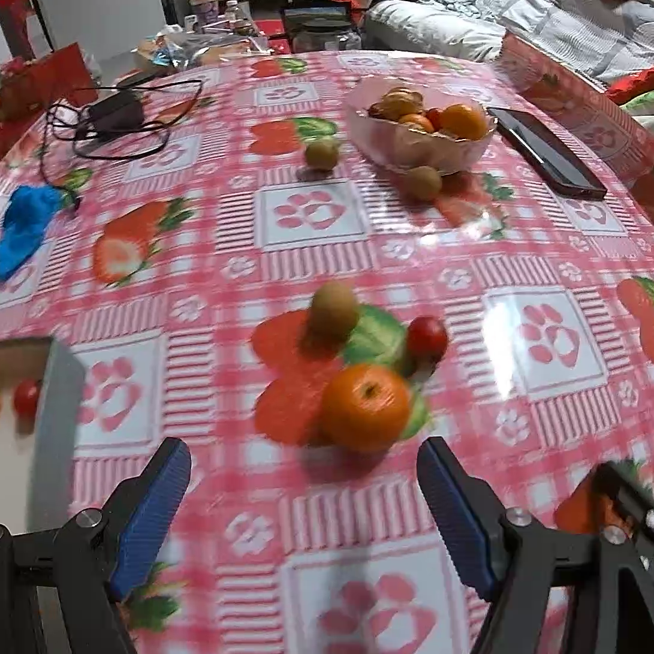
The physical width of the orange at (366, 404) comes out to 35 millimetres.
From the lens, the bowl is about 231 millimetres away.
